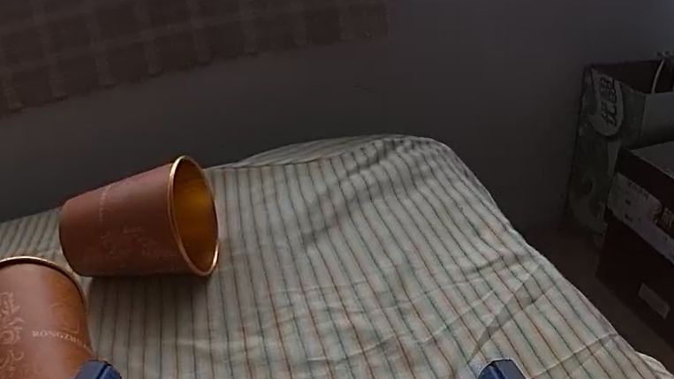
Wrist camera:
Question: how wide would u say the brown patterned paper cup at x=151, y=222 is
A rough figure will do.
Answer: It measures about 6 cm.

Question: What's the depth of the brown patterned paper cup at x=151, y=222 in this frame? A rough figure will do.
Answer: Roughly 29 cm from the viewpoint.

